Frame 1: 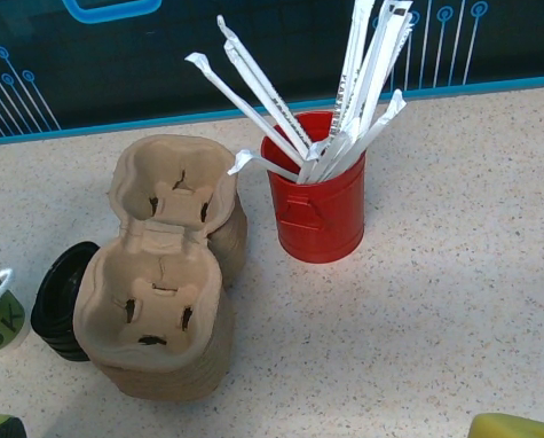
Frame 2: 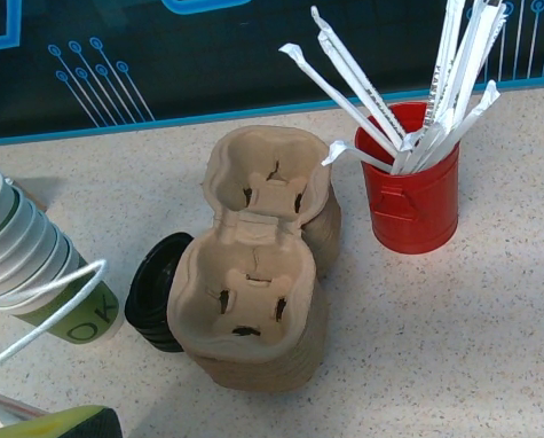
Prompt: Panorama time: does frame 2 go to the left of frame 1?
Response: yes

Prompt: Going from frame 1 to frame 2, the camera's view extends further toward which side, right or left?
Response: left

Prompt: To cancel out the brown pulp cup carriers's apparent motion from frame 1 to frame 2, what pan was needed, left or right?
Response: right

